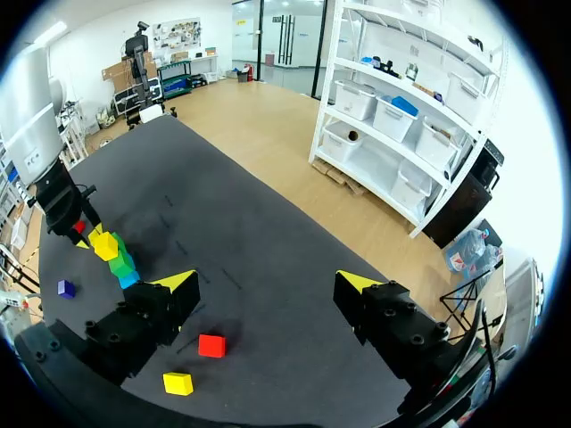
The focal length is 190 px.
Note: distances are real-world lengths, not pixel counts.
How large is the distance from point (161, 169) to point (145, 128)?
343mm

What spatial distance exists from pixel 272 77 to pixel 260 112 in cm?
164.0

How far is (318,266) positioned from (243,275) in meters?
0.12

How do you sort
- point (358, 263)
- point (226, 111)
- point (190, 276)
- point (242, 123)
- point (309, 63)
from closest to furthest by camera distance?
point (190, 276) < point (358, 263) < point (242, 123) < point (226, 111) < point (309, 63)

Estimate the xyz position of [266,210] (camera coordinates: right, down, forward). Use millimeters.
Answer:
(-14, 6, 363)

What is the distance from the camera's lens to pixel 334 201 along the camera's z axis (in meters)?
1.36

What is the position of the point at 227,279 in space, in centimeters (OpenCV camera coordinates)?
(-7.0, 11.2, 27.3)

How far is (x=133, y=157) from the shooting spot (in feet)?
1.51

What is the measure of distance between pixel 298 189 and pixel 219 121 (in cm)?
140.4

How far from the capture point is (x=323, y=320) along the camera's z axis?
23.8 centimetres

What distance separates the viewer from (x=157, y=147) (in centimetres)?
49.4

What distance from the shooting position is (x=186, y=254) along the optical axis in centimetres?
29.3

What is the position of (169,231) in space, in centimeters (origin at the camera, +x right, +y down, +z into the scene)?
(-19.7, 4.5, 31.7)

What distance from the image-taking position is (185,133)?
546 millimetres

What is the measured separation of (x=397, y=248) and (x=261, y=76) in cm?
389.8

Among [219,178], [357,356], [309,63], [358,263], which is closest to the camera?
[357,356]

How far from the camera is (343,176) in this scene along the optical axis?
1486 mm

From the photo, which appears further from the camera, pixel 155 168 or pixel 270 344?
pixel 155 168

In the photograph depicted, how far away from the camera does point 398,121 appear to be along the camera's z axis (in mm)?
890

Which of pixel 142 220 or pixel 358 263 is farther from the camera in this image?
pixel 142 220

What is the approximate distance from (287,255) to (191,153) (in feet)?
1.23

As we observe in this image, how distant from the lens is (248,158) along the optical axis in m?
1.63
